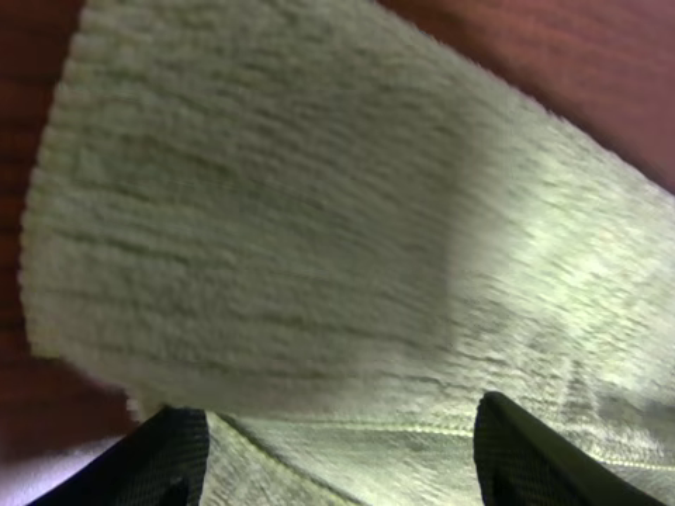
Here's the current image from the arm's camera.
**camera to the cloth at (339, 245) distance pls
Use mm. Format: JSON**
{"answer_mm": 104}

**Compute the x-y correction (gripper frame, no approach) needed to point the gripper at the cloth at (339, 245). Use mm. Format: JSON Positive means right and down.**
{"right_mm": 3, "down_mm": -28}

